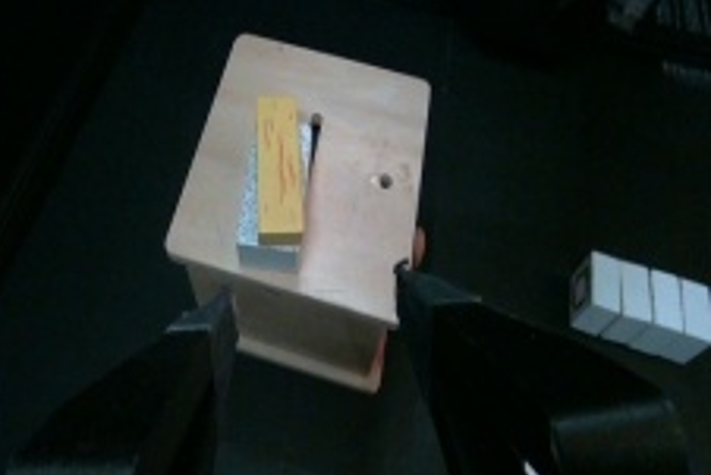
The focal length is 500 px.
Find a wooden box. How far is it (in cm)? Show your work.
Position in the image: (347, 212)
Edges: (187, 180), (409, 239)
Size in pixels = √((409 - 187)² + (239 - 180)²) = 230 px
Actual size ≈ 14.6 cm
Depth = focal length × actual size / size in pixels = 500 × 14.6 / 230 = 31.7 cm
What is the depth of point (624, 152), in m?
0.482
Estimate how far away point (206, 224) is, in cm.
30.9
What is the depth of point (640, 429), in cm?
7.3
